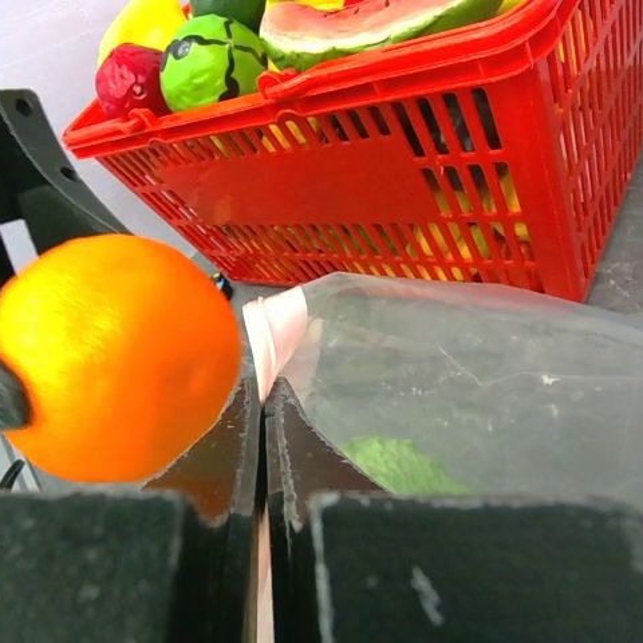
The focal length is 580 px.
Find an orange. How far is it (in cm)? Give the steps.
Location: (113, 334)
Endpoints: (12, 441), (202, 272)
Span in pixels = √((202 − 12)² + (441 − 272)²) = 254 px
Physical span ≈ 7.0 cm
Distance from the camera = focal length × physical span ÷ span in pixels = 580 × 7.0 ÷ 254 = 16.0 cm
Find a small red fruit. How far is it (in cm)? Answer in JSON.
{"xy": [129, 90], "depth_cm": 45.5}
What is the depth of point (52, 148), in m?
0.229
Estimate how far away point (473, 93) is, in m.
0.286
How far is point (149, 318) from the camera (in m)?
0.153
